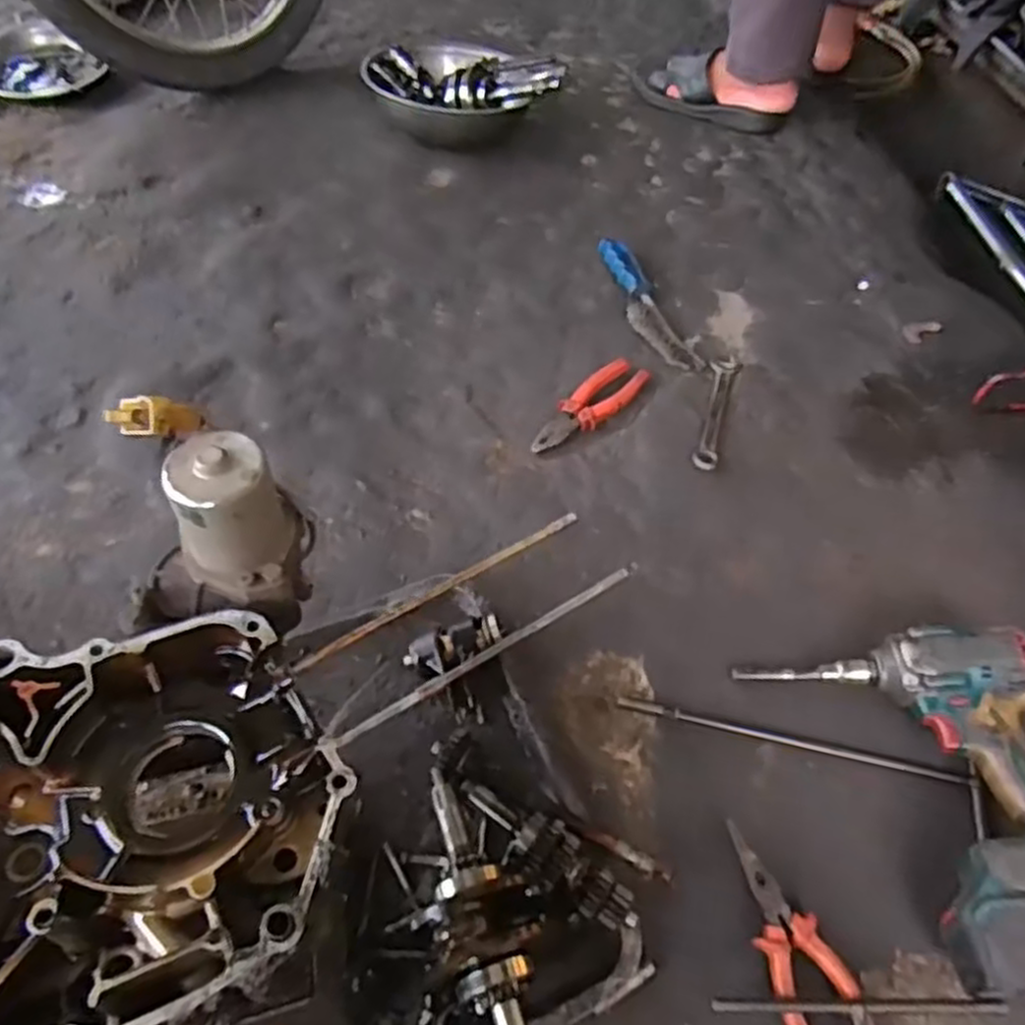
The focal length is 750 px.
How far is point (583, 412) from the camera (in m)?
0.832
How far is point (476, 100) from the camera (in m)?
1.124
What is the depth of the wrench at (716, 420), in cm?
84.4
